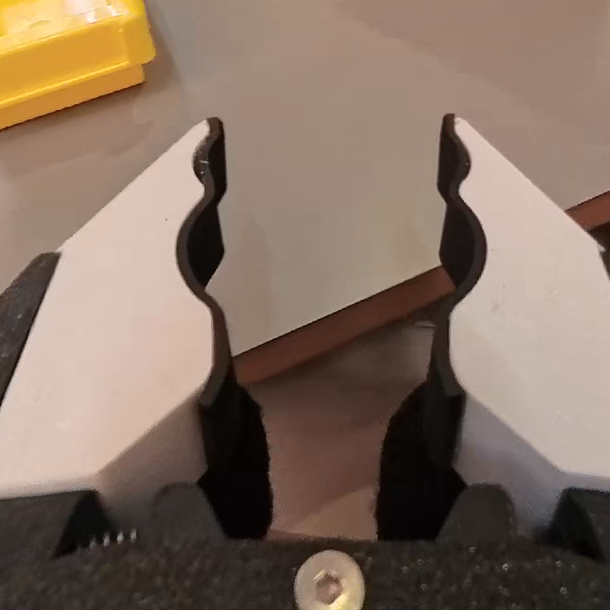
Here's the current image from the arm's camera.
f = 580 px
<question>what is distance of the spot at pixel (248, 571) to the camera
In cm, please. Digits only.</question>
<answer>5.7</answer>
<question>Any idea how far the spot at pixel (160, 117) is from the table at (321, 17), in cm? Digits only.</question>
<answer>10.9</answer>
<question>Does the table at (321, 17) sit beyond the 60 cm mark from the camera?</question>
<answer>no</answer>
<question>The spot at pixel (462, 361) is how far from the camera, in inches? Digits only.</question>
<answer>3.0</answer>
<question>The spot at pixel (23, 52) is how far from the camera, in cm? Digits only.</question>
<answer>23.3</answer>
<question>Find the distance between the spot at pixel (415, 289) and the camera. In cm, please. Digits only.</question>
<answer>23.0</answer>
